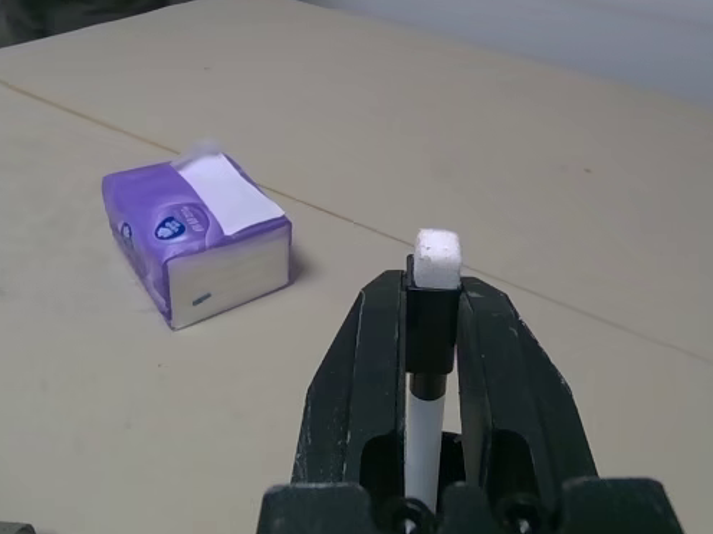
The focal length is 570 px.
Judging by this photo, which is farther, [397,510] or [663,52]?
[663,52]

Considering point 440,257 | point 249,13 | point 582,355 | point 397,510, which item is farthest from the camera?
point 249,13

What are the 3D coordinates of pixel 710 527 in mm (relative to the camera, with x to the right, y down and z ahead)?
(198, 146, 313)

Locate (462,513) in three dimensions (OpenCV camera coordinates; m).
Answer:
(0.012, 0.027, 0.063)

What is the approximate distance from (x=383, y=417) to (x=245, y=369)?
30.3 centimetres

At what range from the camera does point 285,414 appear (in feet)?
1.141

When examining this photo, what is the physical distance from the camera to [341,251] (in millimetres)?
479

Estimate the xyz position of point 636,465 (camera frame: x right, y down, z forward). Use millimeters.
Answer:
(169, 120, 339)

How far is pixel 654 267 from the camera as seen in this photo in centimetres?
50.1

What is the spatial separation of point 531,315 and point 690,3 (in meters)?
0.953

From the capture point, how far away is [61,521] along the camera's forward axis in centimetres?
28.6

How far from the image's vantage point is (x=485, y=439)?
83 millimetres

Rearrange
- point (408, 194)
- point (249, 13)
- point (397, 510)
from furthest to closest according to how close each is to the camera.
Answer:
point (249, 13), point (408, 194), point (397, 510)

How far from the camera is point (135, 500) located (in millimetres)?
298

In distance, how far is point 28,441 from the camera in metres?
0.318

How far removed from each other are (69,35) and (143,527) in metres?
0.797

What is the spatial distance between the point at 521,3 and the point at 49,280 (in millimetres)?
1124

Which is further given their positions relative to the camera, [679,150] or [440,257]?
[679,150]

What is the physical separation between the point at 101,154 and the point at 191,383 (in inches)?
12.58

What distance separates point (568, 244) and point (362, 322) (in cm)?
45.8

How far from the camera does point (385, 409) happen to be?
0.275 feet

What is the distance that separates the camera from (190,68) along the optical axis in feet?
2.531

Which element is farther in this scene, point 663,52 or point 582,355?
point 663,52
